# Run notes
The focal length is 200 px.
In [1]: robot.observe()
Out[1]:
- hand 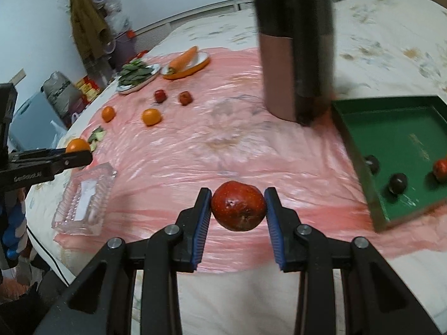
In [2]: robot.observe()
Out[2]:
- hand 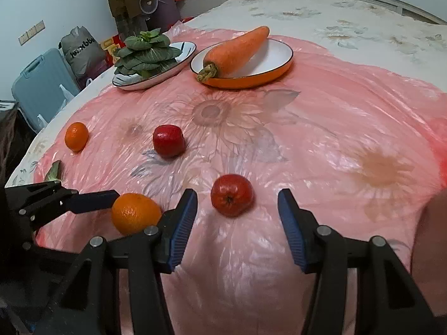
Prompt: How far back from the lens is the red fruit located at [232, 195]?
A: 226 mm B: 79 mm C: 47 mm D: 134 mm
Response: D

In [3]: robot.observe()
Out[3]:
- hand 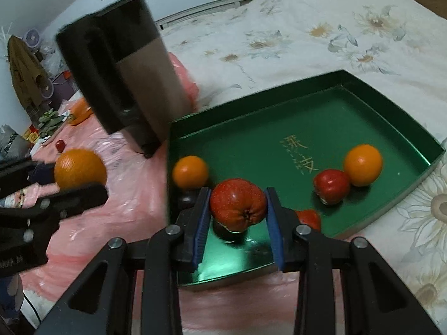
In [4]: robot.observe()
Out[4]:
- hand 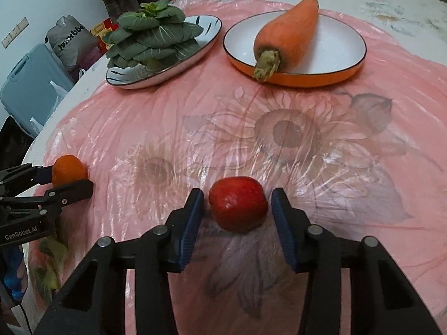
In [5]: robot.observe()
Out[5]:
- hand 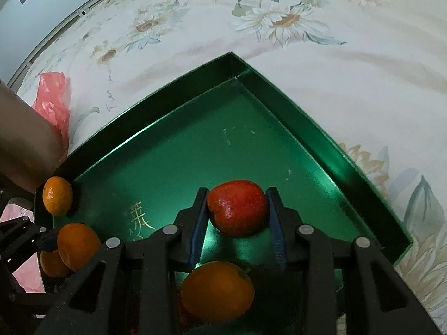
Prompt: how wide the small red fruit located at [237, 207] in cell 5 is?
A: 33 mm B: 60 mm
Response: A

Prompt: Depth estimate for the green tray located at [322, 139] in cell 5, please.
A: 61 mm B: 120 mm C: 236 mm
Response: B

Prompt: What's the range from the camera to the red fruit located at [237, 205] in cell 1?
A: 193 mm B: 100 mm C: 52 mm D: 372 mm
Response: B

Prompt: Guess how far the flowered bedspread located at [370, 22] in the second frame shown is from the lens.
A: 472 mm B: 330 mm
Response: A

